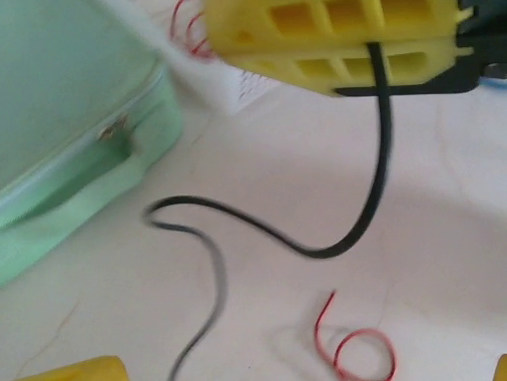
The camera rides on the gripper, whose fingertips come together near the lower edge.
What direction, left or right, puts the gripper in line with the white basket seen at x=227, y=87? Left.
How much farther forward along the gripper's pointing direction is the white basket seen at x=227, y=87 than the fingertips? Around 29.8 centimeters.
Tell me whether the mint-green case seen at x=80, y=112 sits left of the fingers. Yes.
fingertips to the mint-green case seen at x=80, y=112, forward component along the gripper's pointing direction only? Around 24.2 centimeters.
